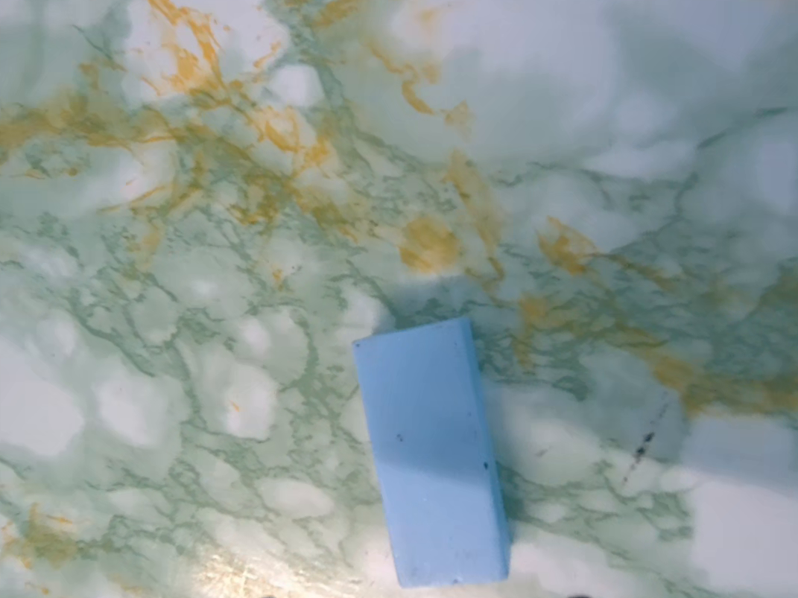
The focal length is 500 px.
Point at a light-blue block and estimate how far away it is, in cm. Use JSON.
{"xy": [419, 378], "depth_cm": 11.9}
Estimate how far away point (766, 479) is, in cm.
12.0
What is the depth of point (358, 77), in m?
0.13
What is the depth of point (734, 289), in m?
0.12
